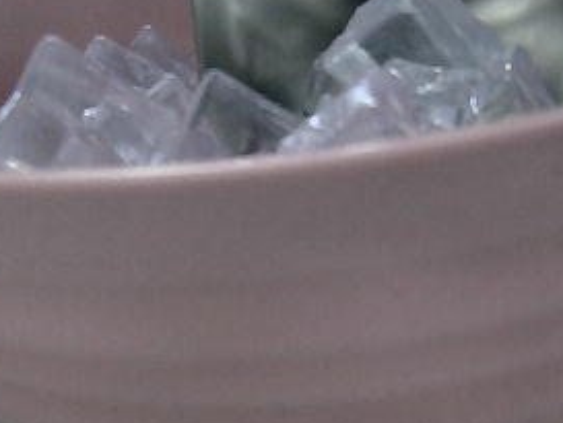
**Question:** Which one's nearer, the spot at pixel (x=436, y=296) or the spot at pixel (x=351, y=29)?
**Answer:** spot at pixel (x=436, y=296)

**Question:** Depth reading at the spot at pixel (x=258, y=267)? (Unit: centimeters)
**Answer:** 10.6

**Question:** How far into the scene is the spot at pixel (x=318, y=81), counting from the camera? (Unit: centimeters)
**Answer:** 19.5

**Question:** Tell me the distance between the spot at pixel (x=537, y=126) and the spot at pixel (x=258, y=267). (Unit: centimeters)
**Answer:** 3.3

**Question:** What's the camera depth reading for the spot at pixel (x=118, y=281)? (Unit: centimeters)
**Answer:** 11.1

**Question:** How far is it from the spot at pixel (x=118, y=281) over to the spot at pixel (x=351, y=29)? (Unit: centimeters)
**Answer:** 10.1

